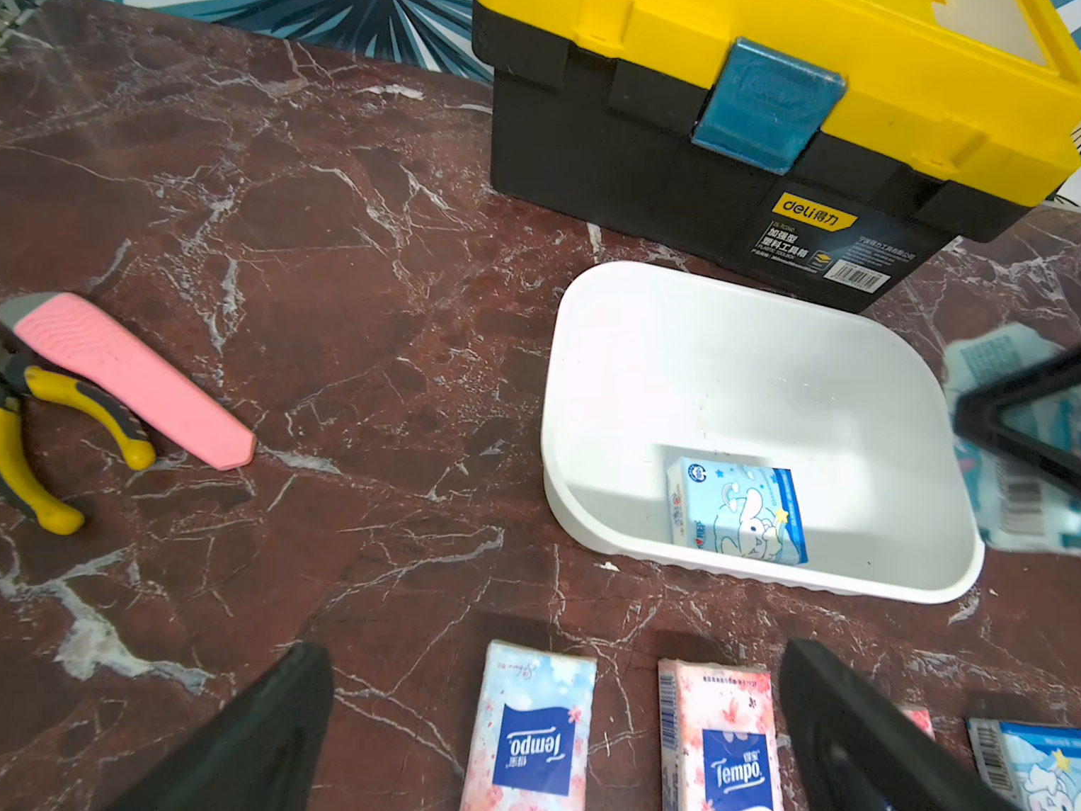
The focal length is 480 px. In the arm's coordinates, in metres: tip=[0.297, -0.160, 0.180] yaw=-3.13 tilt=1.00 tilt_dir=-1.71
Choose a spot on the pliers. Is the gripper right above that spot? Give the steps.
Pliers: pixel (6, 377)
Spot straight below the gripper: (481, 670)
Gap right in the image ≈ -0.254 m
Gap up in the image ≈ 0.124 m
Image right, in the arm's axes = (cos(yaw), sin(yaw)) = (cos(-3.13), sin(-3.13)) = (-1.000, -0.012)
Image up, in the arm's axes = (-sin(yaw), cos(yaw)) = (0.012, -1.000)
Move = gap right · image right + gap up · image up = -0.254 · (-1.000, -0.012) + 0.124 · (0.012, -1.000) = (0.255, -0.121) m
New position = tip + move = (0.297, -0.160) + (0.255, -0.121) = (0.552, -0.281) m
Distance to move = √(0.255² + (-0.121)²) = 0.282 m
Lined up (within 0.02 m)? 0.282 ≥ 0.02, so no
